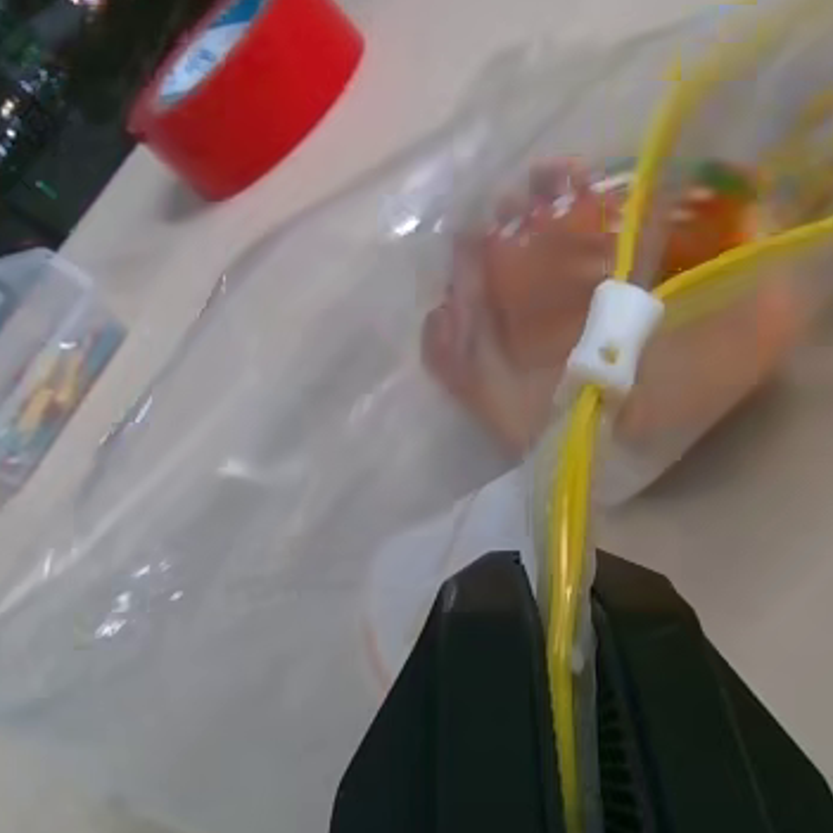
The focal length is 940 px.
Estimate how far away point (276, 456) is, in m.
0.24
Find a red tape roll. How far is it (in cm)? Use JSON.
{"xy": [266, 65], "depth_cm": 38.9}
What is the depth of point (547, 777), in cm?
6.5
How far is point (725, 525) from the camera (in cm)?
15.2
